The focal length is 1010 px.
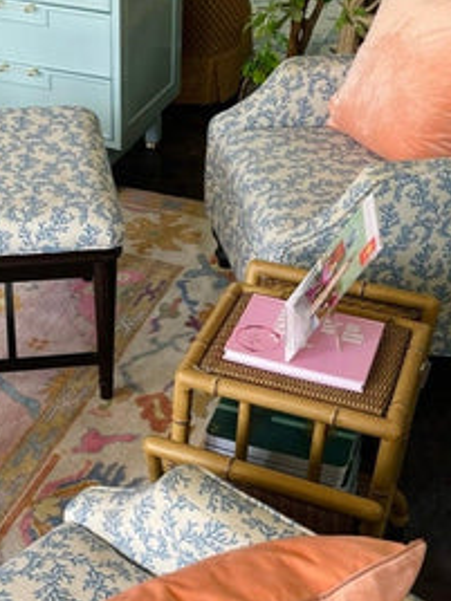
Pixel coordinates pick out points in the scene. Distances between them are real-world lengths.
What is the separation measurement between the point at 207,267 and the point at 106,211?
748 millimetres

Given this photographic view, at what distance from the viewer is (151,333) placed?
2.40m

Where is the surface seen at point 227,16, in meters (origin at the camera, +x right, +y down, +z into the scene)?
(0.00, -0.93, 3.39)

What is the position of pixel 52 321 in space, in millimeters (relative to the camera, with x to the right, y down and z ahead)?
(-418, 51, 2414)

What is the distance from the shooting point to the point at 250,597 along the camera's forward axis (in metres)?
0.78

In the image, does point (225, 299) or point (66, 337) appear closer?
point (225, 299)

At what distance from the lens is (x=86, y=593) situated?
1185 millimetres

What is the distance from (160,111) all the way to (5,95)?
494 millimetres

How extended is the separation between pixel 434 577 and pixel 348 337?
540mm

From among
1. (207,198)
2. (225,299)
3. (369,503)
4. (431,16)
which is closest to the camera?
(369,503)

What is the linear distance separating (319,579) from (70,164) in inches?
55.4

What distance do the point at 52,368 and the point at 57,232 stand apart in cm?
44

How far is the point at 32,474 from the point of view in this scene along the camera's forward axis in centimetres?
197

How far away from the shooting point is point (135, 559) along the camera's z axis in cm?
127

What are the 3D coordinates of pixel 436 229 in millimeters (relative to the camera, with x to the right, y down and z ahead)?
(408, -136, 2011)

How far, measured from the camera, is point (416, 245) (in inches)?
79.5

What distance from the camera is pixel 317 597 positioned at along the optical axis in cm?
78

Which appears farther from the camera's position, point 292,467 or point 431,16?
point 431,16

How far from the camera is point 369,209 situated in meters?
1.39

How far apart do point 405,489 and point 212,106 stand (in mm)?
1897

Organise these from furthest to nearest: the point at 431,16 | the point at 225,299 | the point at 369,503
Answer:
the point at 431,16 → the point at 225,299 → the point at 369,503

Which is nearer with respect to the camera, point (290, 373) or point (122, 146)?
point (290, 373)

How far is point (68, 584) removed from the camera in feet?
3.92
